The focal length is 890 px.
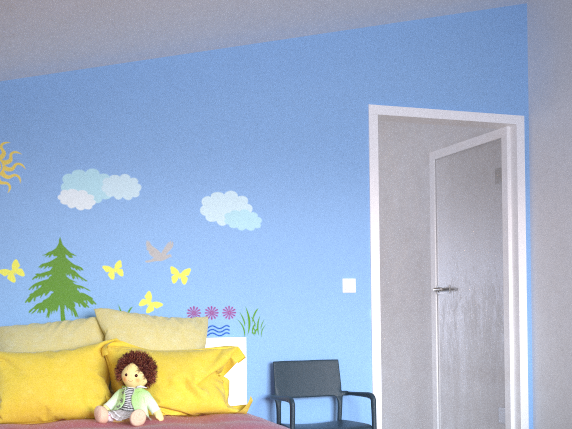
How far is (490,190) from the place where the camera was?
5661 millimetres

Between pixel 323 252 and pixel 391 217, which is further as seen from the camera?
pixel 391 217

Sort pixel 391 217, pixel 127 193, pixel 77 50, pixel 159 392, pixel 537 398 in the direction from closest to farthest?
1. pixel 159 392
2. pixel 77 50
3. pixel 127 193
4. pixel 537 398
5. pixel 391 217

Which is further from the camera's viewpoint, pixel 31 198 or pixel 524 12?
pixel 524 12

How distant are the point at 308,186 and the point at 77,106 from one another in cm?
130

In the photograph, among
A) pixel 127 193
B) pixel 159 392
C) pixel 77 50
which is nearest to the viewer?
pixel 159 392

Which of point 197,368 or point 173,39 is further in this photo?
point 173,39

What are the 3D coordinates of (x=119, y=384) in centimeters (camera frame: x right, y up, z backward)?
(-75, -77, -396)

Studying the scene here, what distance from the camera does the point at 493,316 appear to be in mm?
5555

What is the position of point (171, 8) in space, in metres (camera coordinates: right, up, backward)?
(-0.50, 0.90, -4.04)

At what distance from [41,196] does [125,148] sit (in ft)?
1.64

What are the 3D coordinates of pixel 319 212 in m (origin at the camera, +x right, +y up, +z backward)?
(0.19, 0.01, -5.02)

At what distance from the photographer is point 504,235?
548 cm

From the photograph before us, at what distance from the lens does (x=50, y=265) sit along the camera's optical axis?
14.9ft

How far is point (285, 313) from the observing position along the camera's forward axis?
489cm

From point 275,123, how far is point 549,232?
1744 millimetres

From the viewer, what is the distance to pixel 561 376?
5.03 meters

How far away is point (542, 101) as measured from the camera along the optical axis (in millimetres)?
5368

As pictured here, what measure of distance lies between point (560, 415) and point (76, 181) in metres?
3.01

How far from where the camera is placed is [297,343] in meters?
4.89

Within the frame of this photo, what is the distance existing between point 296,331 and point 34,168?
1.62m

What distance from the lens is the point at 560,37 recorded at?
206 inches

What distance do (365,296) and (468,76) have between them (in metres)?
1.49
